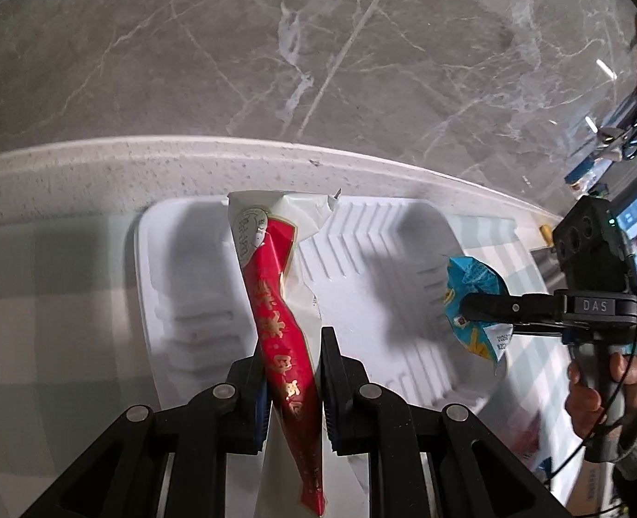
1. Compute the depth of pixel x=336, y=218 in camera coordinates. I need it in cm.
From the viewpoint of this photo, pixel x=336, y=218 is 22.3 centimeters away.
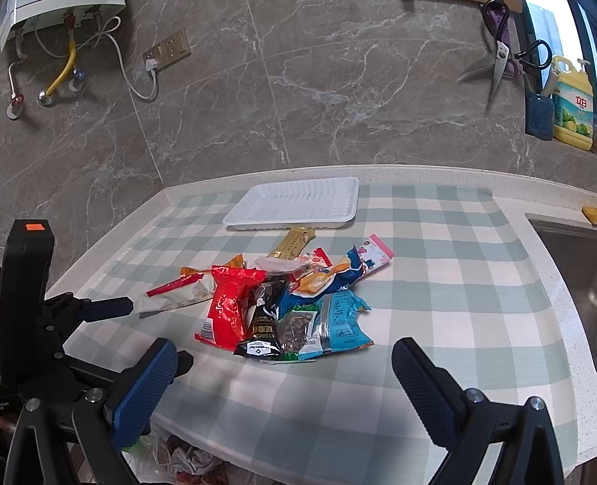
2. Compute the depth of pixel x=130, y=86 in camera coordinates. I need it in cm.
From the viewpoint of this photo, pixel x=130, y=86 is 58.0 centimeters away.
